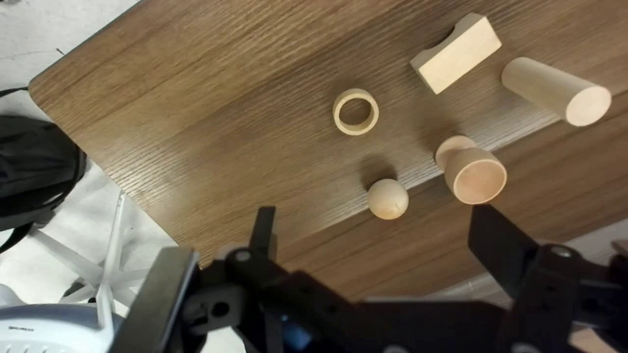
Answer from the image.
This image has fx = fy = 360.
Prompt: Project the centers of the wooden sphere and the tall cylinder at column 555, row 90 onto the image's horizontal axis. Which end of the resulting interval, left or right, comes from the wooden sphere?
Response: Left

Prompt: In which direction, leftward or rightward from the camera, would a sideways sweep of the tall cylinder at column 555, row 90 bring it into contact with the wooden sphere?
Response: Leftward

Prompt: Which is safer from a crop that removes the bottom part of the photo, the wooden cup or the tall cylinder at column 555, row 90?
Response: The tall cylinder

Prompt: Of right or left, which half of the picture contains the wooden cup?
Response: Right

